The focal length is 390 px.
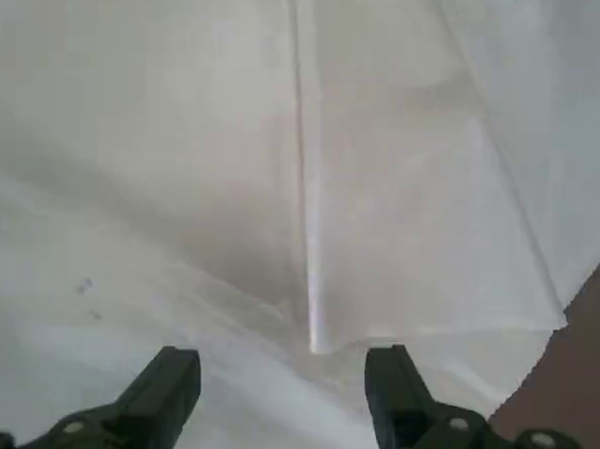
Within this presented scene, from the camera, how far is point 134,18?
0.772 ft

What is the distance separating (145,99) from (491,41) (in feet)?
0.75

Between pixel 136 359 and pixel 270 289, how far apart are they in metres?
0.11

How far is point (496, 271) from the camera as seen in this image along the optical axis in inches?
11.41

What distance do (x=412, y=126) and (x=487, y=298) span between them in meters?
0.14

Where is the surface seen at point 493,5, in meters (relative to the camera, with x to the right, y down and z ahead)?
(0.127, -0.144, 0.254)

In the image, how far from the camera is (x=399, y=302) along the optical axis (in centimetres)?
28.8

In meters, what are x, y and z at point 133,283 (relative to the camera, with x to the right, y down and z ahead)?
(-0.112, 0.040, 0.265)

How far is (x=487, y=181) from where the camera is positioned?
0.905 feet

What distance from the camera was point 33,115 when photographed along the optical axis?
0.785ft

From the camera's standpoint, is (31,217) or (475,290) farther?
(475,290)

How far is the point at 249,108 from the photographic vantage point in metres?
0.25

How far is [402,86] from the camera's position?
0.26 metres

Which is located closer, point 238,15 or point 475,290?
point 238,15

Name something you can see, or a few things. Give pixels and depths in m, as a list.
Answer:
- tablecloth [387, 189]: 0.270 m

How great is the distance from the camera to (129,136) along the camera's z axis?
0.25m

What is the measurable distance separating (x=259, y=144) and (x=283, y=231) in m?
0.06
